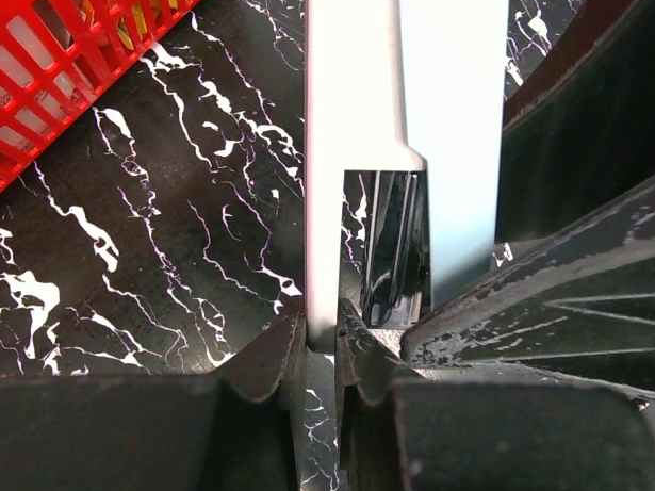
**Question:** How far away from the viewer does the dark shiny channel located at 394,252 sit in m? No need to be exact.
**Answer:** 0.12

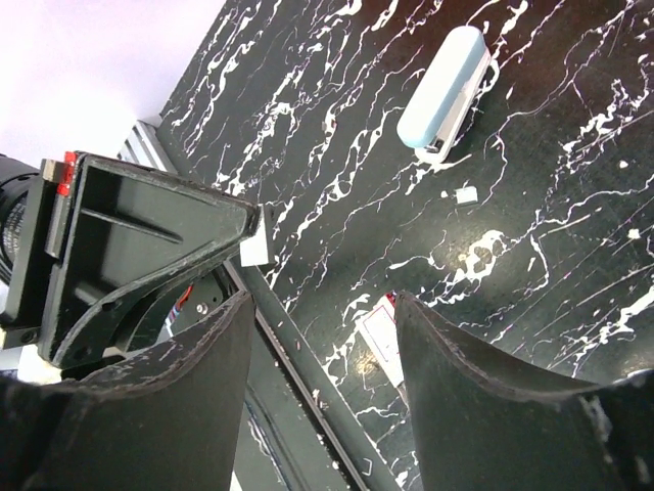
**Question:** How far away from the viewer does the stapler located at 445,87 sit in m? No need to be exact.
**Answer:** 0.31

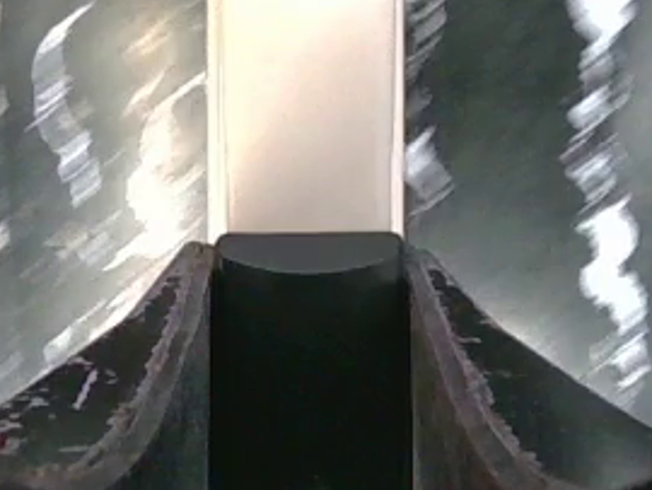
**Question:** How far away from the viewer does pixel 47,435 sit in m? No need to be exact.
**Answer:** 0.08

